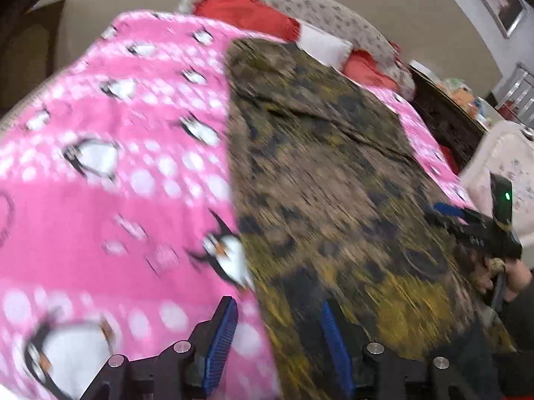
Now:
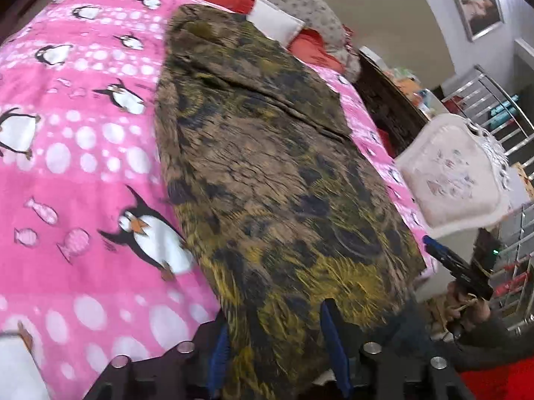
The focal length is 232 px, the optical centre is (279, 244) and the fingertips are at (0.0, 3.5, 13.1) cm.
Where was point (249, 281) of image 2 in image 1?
[322, 297]
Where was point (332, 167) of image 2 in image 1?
[399, 190]
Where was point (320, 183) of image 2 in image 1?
[389, 205]
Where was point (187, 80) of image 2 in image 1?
[254, 112]
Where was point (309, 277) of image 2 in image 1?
[379, 295]
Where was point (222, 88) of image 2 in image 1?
[289, 118]
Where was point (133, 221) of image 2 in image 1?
[216, 244]
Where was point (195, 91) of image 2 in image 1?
[264, 122]
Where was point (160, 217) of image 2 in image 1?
[241, 241]
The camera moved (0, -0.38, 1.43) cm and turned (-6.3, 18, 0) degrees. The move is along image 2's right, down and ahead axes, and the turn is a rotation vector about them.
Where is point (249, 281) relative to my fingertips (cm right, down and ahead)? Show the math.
Same point in image 1: (322, 297)
Lens distortion: too large to triangulate
Depth ≈ 14.5 cm
Right of the camera = (x − centre x) × depth ÷ focal length = (249 − 279) × 14.5 ÷ 232 = -1.9 cm
Down from the camera = (y − centre y) × depth ÷ focal length = (281 − 244) × 14.5 ÷ 232 = 2.3 cm
Offset = (right, down, depth) − fingertips = (-1.9, 2.3, 14.5) − (0.0, 3.5, 13.1) = (-1.9, -1.2, 1.4) cm
Is that point where the fingertips would close? no
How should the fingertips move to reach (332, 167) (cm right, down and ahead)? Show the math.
Same point in image 1: (399, 190)
Lens distortion: too large to triangulate
Depth ≈ 32.3 cm
Right of the camera ≈ 7.8 cm
Down from the camera ≈ -11.4 cm
Offset = (right, down, depth) − fingertips = (7.8, -11.4, 32.3) − (0.0, 3.5, 13.1) = (7.8, -14.9, 19.2) cm
Is that point where the fingertips would close? no
